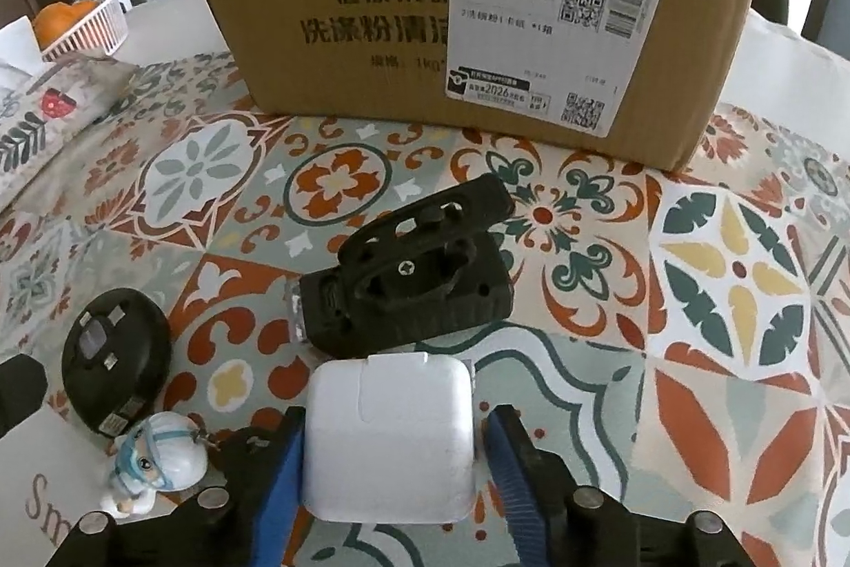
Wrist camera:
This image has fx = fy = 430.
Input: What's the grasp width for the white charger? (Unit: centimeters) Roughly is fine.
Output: Close to 4 centimeters.
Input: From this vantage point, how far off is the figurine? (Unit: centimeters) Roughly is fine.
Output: Somewhere near 11 centimeters.
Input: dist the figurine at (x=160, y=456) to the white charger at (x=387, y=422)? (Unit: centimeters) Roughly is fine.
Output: Straight line: 7 centimeters.
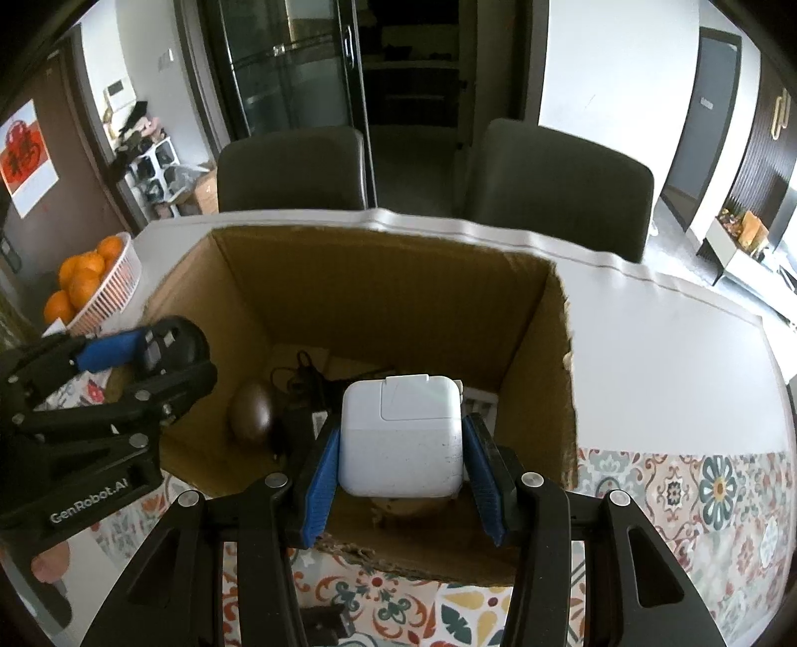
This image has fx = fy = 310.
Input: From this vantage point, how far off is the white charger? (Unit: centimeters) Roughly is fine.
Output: Somewhere near 10 centimeters.
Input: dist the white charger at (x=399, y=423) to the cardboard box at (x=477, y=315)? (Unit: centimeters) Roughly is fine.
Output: Straight line: 11 centimeters.
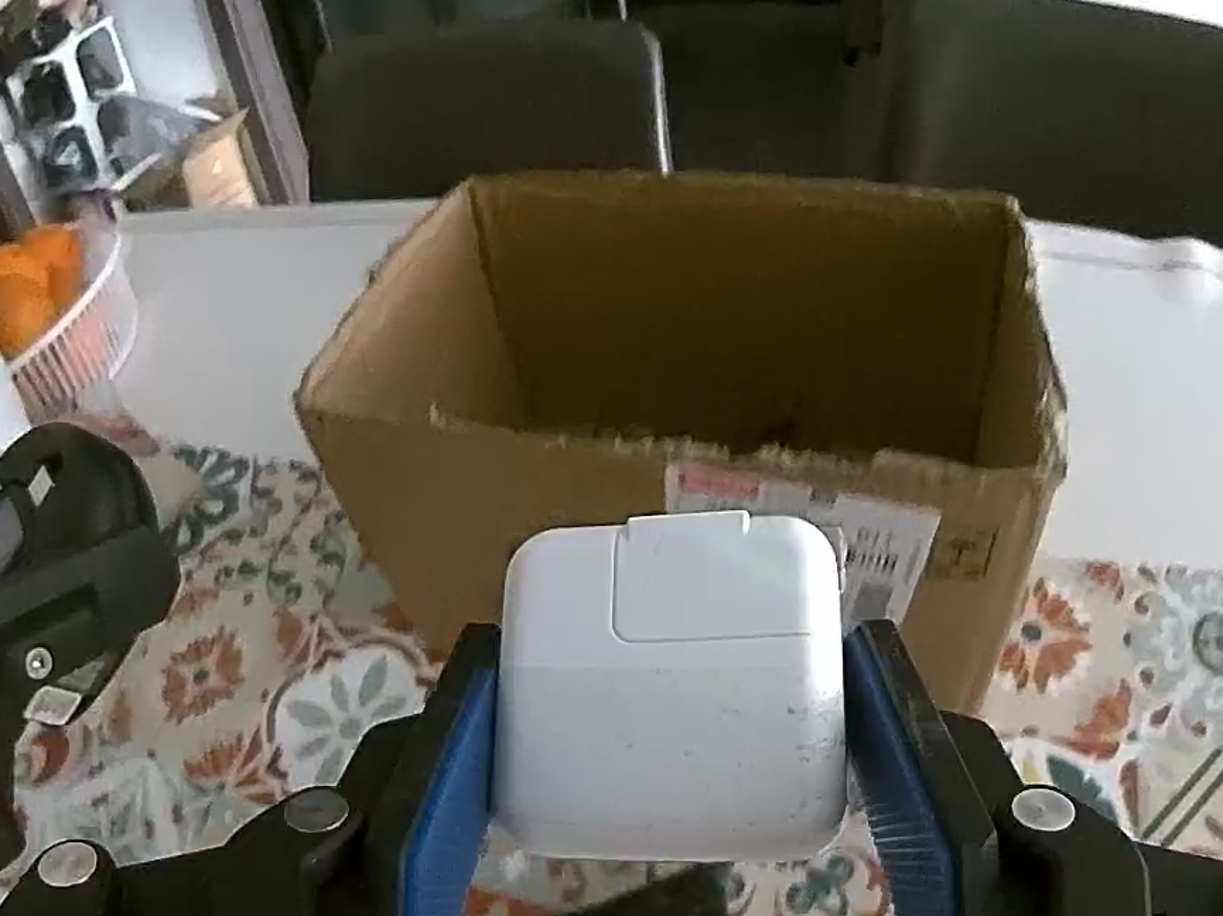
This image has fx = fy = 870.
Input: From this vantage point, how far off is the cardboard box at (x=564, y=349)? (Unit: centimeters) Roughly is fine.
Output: Somewhere near 41 centimeters.
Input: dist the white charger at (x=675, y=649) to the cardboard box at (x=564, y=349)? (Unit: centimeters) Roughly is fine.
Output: Straight line: 32 centimeters.
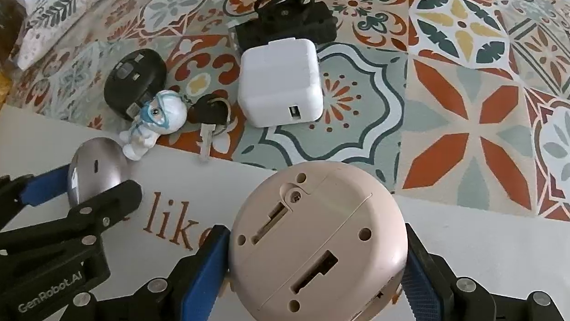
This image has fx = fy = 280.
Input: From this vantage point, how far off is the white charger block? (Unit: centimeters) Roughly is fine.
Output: Somewhere near 14 centimeters.
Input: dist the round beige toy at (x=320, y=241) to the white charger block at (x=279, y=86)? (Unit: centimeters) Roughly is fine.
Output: Straight line: 8 centimeters.
